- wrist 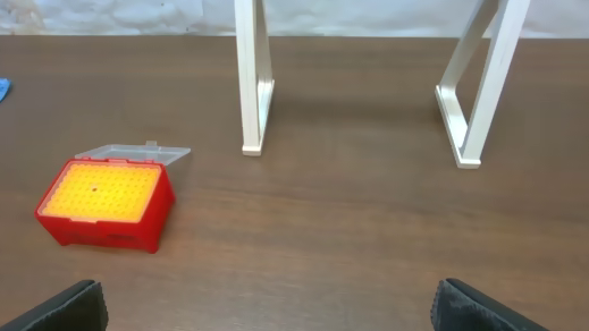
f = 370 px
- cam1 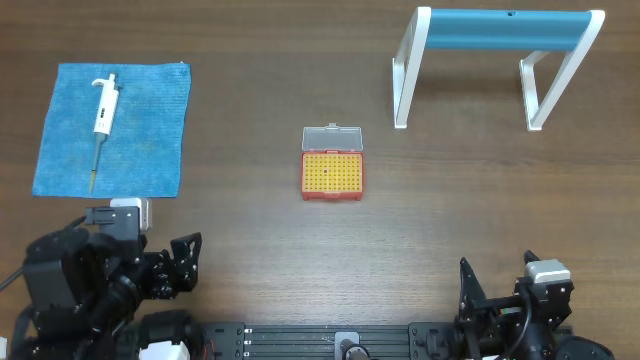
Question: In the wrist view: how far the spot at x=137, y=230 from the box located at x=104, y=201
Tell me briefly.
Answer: Around 5.2 cm.

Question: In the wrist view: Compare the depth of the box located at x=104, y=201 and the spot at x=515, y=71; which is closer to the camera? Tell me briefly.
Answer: That's the box located at x=104, y=201.

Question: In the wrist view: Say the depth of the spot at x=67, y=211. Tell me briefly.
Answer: It's about 37.2 cm away.

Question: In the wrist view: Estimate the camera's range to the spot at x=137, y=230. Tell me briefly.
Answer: Maybe 37.1 cm.

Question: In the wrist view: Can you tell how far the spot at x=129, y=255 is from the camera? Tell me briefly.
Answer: Roughly 40.1 cm.

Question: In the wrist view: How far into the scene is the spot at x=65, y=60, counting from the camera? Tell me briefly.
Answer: About 68.8 cm.

